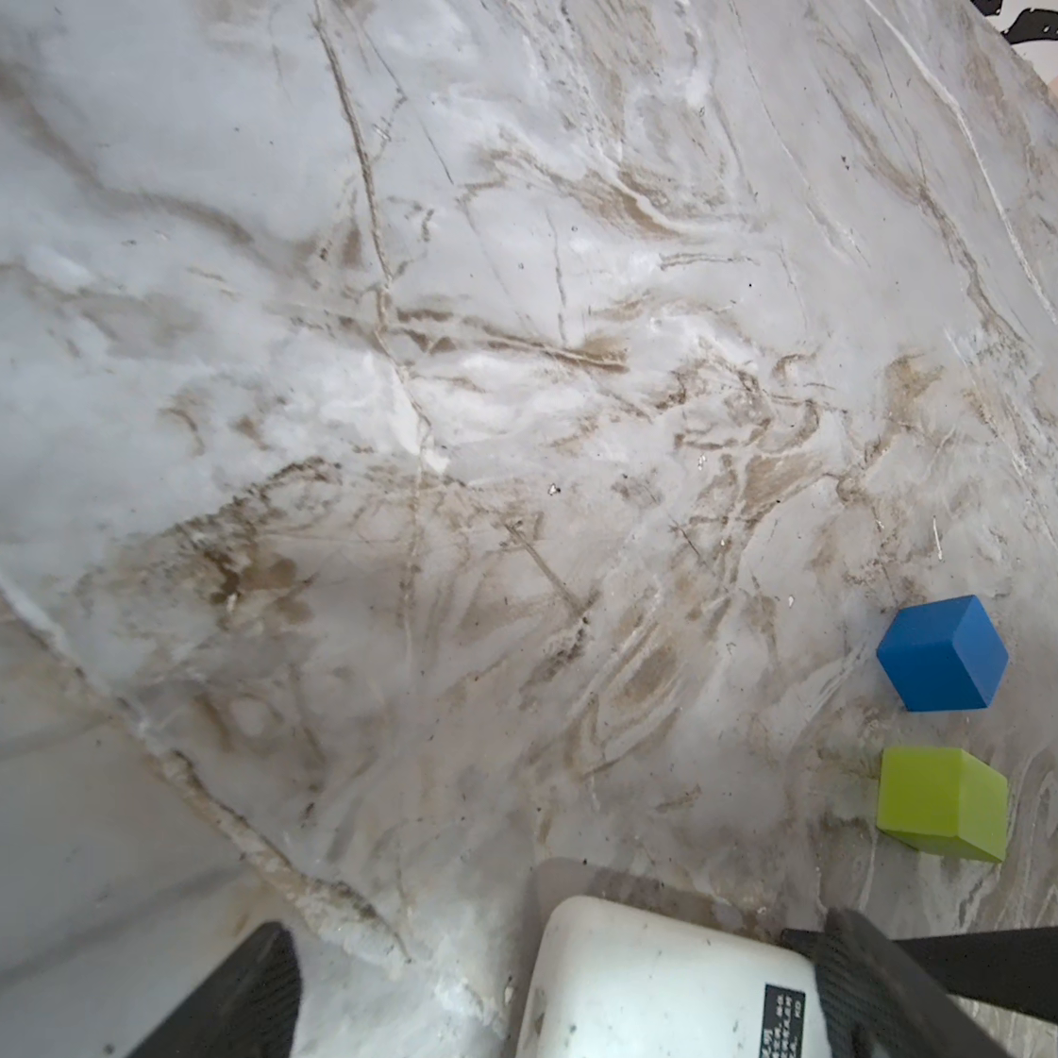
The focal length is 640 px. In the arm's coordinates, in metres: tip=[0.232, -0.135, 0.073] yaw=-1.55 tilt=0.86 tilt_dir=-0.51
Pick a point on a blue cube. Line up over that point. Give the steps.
Blue cube: at (942, 654)
Going straight down, the gripper lands at: (404, 893)
Error right in the picture ≈ 0.191 m
Error up in the picture ≈ 0.064 m
Picture right, in the arm's axes = (cos(yaw), sin(yaw)) = (cos(-1.55), sin(-1.55)) = (0.021, -1.000)
Picture up, in the arm's axes = (-sin(yaw), cos(yaw)) = (1.000, 0.021)
Move = error right * picture right + error up * picture up = 0.191 * (0.021, -1.000) + 0.064 * (1.000, 0.021) = (0.068, -0.190) m
Target = tip + move = (0.232, -0.135) + (0.068, -0.190) = (0.300, -0.325) m
Distance to move = sqrt(0.068^2 + (-0.190)^2) = 0.202 m
Lined up to begin with (within 0.02 m)? 0.202 >= 0.02, so no
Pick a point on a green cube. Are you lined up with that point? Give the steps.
Green cube: at (942, 799)
Going straight down, the gripper lands at: (404, 893)
Error right in the picture ≈ 0.182 m
Error up in the picture ≈ 0.016 m
Picture right, in the arm's axes = (cos(yaw), sin(yaw)) = (cos(-1.55), sin(-1.55)) = (0.021, -1.000)
Picture up, in the arm's axes = (-sin(yaw), cos(yaw)) = (1.000, 0.021)
Move = error right * picture right + error up * picture up = 0.182 * (0.021, -1.000) + 0.016 * (1.000, 0.021) = (0.020, -0.182) m
Target = tip + move = (0.232, -0.135) + (0.020, -0.182) = (0.252, -0.317) m
Distance to move = sqrt(0.020^2 + (-0.182)^2) = 0.183 m
Lined up (within 0.02 m)? 0.183 >= 0.02, so no
